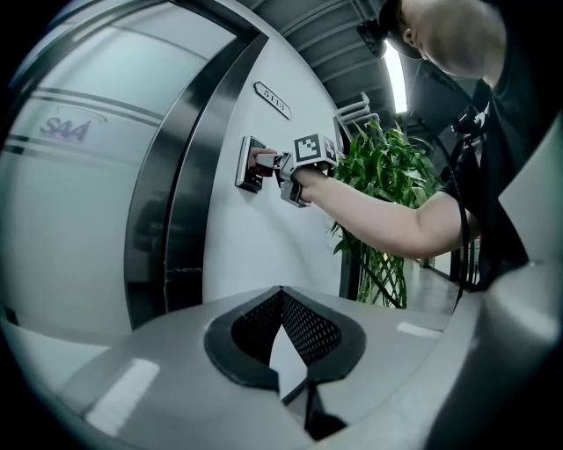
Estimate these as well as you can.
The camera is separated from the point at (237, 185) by 38.4 cm.
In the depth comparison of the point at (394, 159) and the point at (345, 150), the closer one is the point at (394, 159).
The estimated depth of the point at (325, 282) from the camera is 80.0 cm.
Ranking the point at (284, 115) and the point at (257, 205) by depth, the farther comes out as the point at (284, 115).
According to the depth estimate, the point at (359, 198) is 24.1 cm from the camera.
